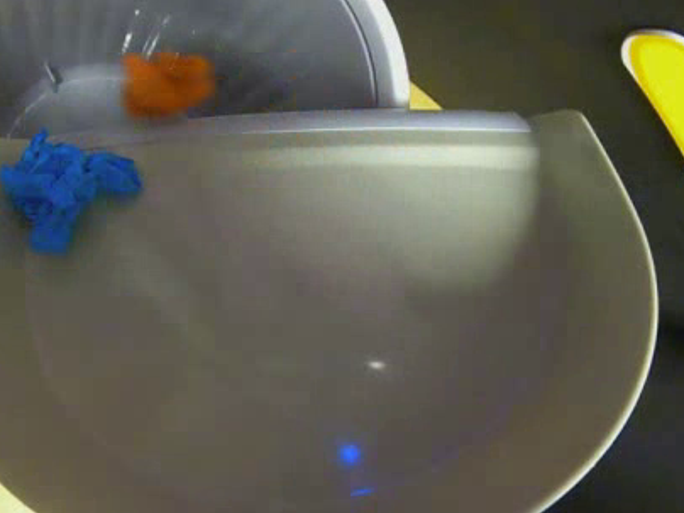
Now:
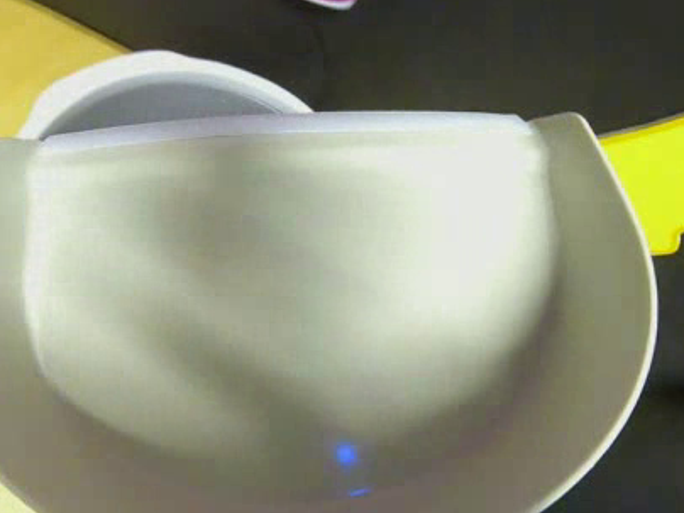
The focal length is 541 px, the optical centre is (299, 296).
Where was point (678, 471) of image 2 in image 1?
[676, 424]
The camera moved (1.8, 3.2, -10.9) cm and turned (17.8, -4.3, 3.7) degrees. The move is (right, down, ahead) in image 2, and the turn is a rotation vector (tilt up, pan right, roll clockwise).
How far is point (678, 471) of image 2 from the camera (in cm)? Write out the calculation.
Match in image 1: (676, 424)
Lens distortion: too large to triangulate
Depth by eye ~ 47.5 cm
